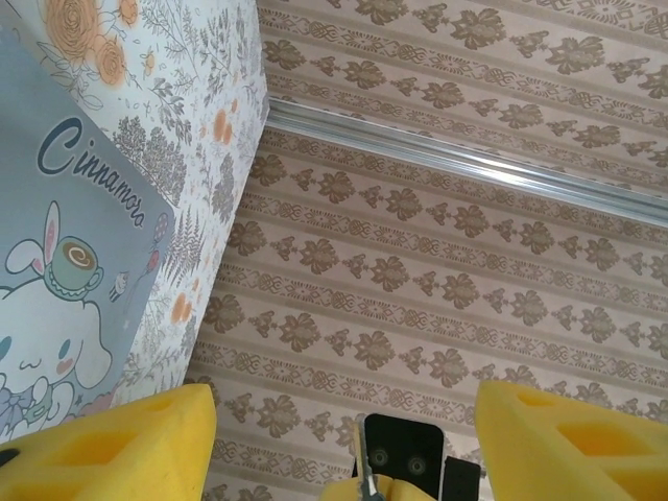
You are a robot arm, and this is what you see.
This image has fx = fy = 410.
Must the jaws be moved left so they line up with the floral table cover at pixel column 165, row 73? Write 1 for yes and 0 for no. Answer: 1
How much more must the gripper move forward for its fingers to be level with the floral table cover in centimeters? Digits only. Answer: 30.2
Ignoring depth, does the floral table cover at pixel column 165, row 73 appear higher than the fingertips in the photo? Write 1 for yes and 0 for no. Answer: 1
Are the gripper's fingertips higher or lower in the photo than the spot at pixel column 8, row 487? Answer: higher
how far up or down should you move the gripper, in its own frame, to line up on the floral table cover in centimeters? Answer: up: 5.8
